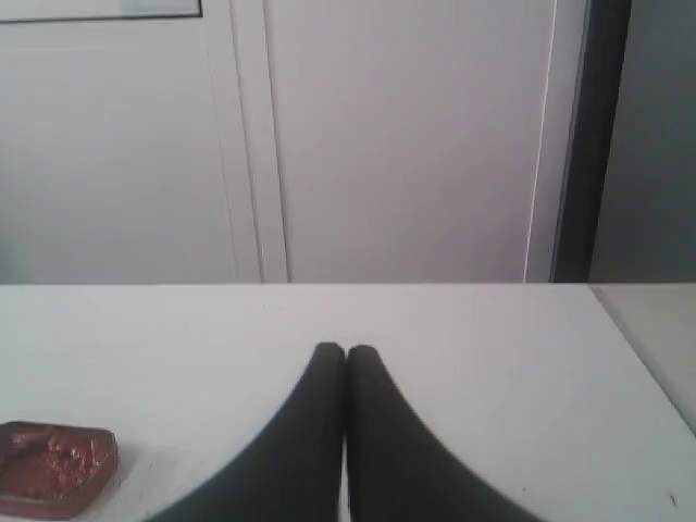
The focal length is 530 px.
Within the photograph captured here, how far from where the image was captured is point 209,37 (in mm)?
840

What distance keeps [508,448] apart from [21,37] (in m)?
0.923

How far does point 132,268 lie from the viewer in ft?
3.315

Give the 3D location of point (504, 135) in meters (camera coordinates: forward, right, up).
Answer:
(0.858, 0.250, 0.162)

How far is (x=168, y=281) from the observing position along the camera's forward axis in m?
1.015

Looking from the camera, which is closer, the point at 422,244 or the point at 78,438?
the point at 78,438

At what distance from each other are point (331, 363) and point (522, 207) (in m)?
0.851

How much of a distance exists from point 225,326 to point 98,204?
443 mm

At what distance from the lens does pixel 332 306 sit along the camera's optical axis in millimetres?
711

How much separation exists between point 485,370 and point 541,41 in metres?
0.512

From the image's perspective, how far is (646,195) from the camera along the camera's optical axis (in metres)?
0.757

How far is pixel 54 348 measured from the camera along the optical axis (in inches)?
26.00

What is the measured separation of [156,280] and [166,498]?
0.617 meters

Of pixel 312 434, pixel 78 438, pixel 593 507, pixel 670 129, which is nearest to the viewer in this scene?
pixel 312 434

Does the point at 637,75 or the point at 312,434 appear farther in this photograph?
the point at 637,75

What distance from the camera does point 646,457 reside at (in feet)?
1.508

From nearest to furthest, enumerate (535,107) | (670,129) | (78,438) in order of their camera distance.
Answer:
(78,438) < (670,129) < (535,107)

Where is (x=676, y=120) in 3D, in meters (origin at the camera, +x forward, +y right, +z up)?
(0.683, 0.416, 0.148)

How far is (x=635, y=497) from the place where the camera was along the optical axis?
1.392 ft

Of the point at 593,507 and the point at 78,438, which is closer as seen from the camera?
the point at 593,507

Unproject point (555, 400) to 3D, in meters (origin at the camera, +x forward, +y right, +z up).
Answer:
(0.527, 0.203, -0.160)

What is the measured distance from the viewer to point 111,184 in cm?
94.8

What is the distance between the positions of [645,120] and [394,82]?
0.359m
